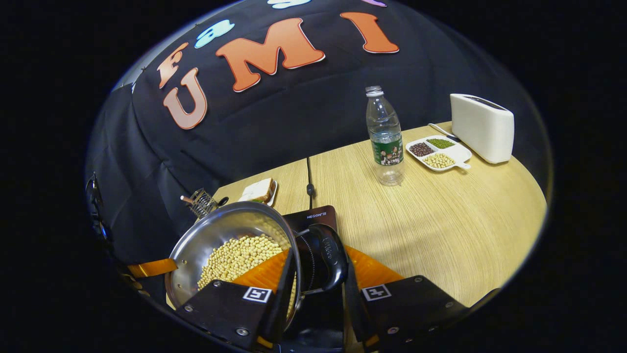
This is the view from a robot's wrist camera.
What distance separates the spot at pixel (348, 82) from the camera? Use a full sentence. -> The image puts the spot at pixel (348, 82) at a depth of 429 millimeters.
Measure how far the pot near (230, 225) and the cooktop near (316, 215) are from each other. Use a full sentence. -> The direct distance between the pot near (230, 225) and the cooktop near (316, 215) works out to 149 millimeters.
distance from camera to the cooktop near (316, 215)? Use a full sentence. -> From where the picture was taken, the cooktop near (316, 215) is about 256 millimeters away.
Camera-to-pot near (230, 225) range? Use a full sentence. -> Seen from the camera, the pot near (230, 225) lies at a depth of 228 millimeters.
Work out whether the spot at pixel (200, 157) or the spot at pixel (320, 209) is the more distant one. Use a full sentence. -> Of the spot at pixel (200, 157) and the spot at pixel (320, 209), the one with the larger depth is the spot at pixel (200, 157).
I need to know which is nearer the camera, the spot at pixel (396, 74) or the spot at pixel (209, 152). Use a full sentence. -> Weighing the spot at pixel (396, 74) against the spot at pixel (209, 152) for camera distance, the nearer is the spot at pixel (396, 74).
